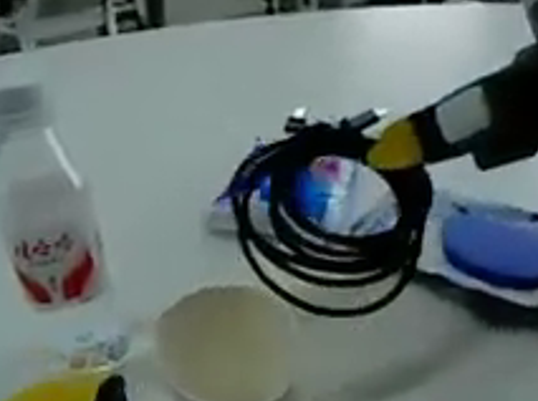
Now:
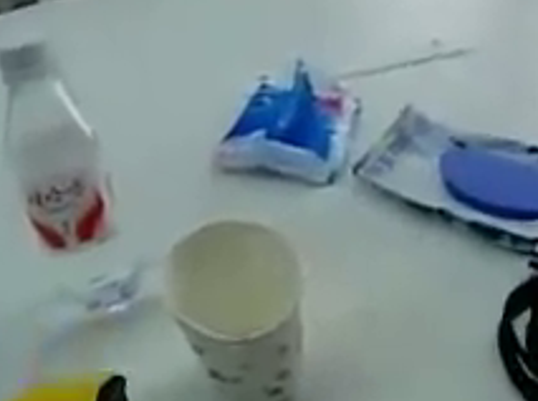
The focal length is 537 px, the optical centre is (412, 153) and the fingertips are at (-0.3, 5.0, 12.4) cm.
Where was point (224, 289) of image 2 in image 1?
[218, 359]
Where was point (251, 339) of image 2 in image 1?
out of view
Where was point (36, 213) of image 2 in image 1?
[22, 265]
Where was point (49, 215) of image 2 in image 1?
[35, 268]
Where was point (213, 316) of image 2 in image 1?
[207, 387]
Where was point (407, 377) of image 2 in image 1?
out of view
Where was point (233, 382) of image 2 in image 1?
out of view
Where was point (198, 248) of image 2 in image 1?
[191, 314]
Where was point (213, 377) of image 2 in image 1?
out of view
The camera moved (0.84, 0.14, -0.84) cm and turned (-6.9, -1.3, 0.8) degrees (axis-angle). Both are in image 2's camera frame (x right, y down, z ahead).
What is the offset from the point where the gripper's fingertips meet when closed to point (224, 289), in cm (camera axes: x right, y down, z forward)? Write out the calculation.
Same point in image 1: (218, 359)
Lens distortion: too large to triangulate
Depth ≈ 23.3 cm
Right of the camera ≈ -8.8 cm
Down from the camera ≈ 6.3 cm
From the fingertips = (right, down, depth) − fingertips = (-8.8, 6.3, 23.3) − (-0.3, 5.0, 12.4) = (-8.5, 1.3, 10.9) cm
If I closed now, would that point be between the fingertips? no
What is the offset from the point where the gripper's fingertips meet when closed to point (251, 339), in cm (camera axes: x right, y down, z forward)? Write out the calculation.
Same point in image 1: out of view, so can't triangulate
Depth ≈ 20.1 cm
Right of the camera ≈ -6.5 cm
Down from the camera ≈ 7.5 cm
From the fingertips = (right, down, depth) − fingertips = (-6.5, 7.5, 20.1) − (-0.3, 5.0, 12.4) = (-6.2, 2.5, 7.7) cm
If I closed now, would that point be between the fingertips? no
